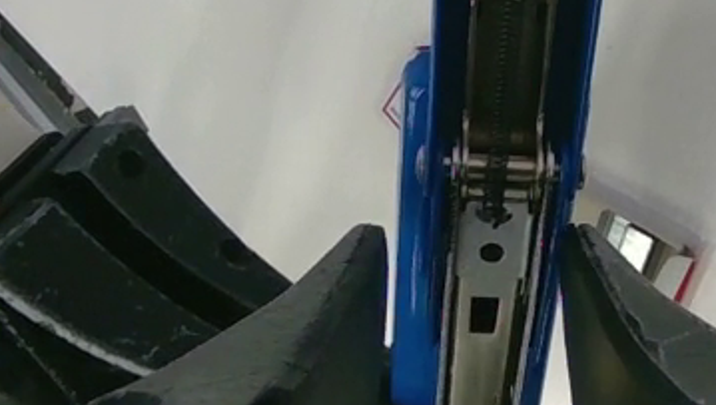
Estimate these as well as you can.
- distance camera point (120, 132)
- Approx. 212 millimetres
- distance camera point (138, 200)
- Approx. 208 millimetres
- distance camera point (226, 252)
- Approx. 217 millimetres
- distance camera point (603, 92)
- Approx. 317 millimetres
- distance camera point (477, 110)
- Approx. 121 millimetres
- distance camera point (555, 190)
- Approx. 128 millimetres
